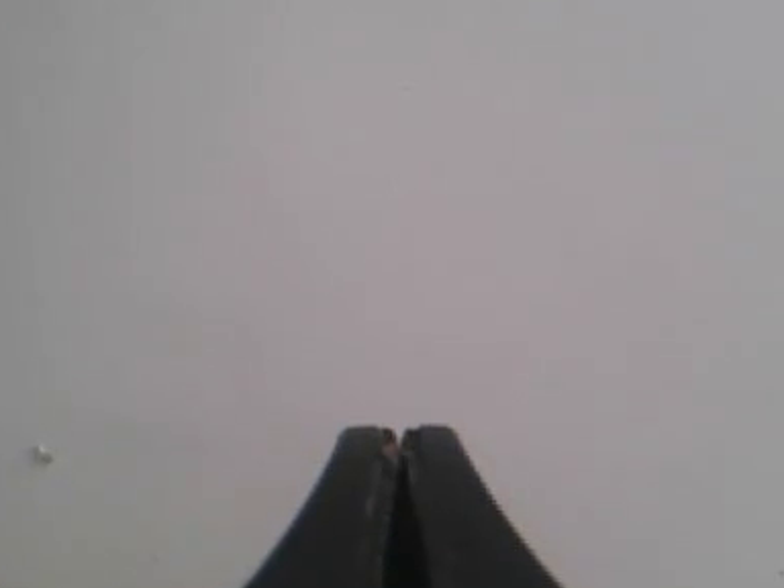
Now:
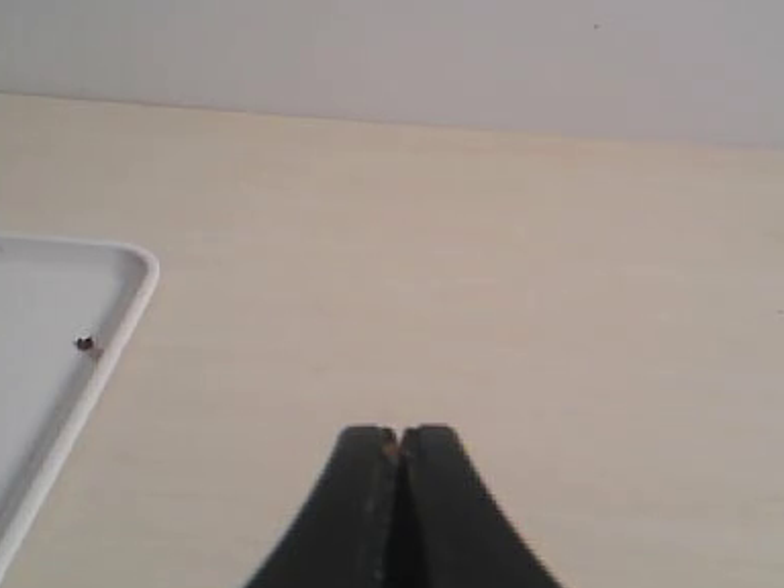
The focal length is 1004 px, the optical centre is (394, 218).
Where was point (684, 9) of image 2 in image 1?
out of view
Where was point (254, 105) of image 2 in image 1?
out of view
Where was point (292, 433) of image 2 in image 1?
out of view
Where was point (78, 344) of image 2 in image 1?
out of view
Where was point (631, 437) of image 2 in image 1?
out of view
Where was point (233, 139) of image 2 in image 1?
out of view
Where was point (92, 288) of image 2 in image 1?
out of view
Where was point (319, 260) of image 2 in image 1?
out of view
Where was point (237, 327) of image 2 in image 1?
out of view
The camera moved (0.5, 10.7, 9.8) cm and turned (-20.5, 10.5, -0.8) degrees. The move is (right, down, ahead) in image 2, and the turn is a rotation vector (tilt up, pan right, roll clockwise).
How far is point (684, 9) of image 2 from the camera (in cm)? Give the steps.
Same point in image 1: out of view, so can't triangulate
Depth by eye ≈ 63.2 cm
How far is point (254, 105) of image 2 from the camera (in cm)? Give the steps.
Same point in image 1: out of view, so can't triangulate
Depth by eye ≈ 69.0 cm
